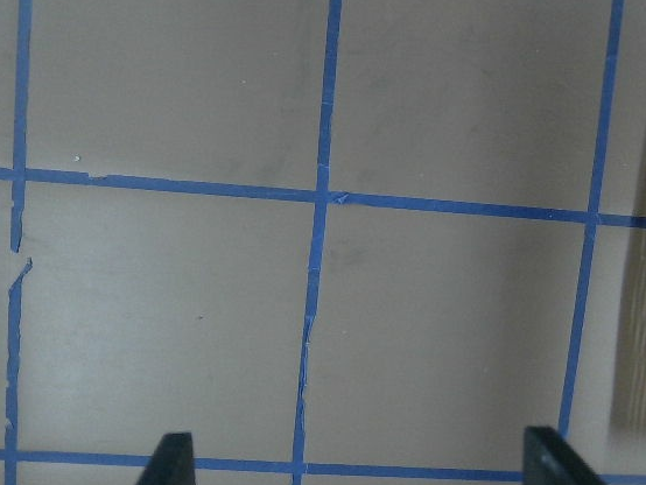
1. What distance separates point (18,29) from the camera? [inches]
about 16.5 inches
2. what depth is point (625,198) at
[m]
about 0.470 meters
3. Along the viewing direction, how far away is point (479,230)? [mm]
about 463 millimeters
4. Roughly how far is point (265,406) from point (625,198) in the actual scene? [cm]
about 36.1 centimeters
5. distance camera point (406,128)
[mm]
about 449 millimeters
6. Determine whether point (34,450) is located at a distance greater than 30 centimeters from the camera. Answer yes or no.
yes
